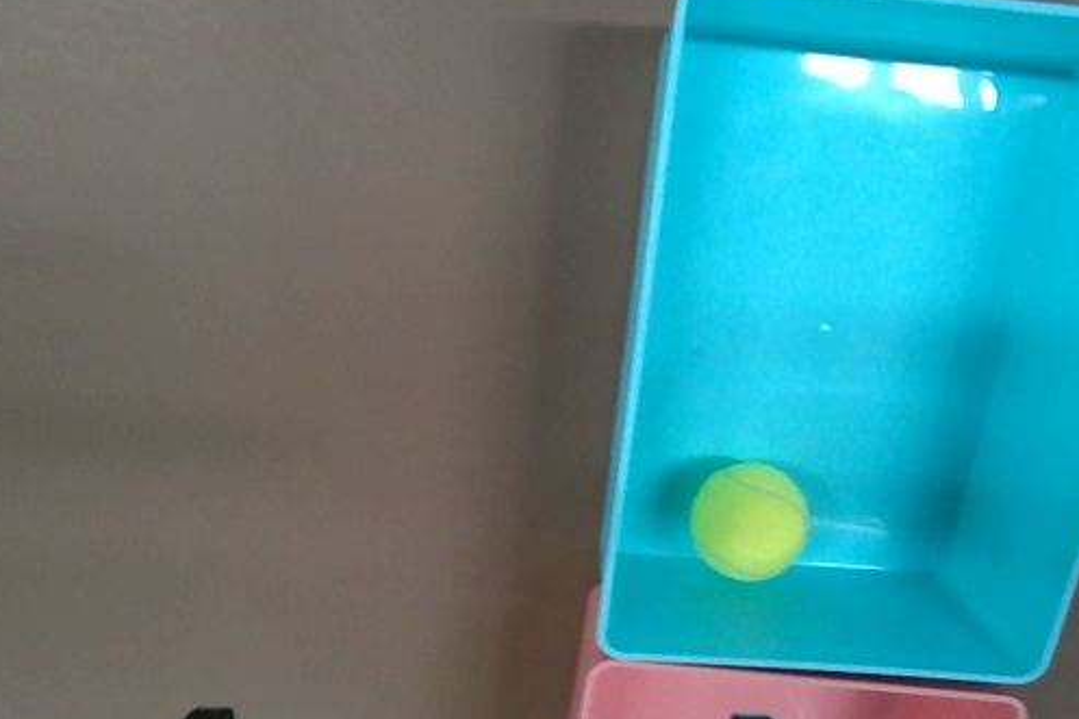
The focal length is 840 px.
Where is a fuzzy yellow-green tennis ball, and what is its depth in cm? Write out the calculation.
Location: (750, 520)
Opposite edges: (750, 463), (750, 581)
Apparent size = 581 - 463 = 118 px
Actual size: about 6.5 cm
Depth = focal length * actual size / apparent size = 840 * 6.5 / 118 = 46.3 cm
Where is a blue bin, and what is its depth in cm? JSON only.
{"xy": [923, 200], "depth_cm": 45.9}
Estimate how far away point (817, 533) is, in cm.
52.6
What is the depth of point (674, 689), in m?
0.560
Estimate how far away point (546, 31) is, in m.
0.426
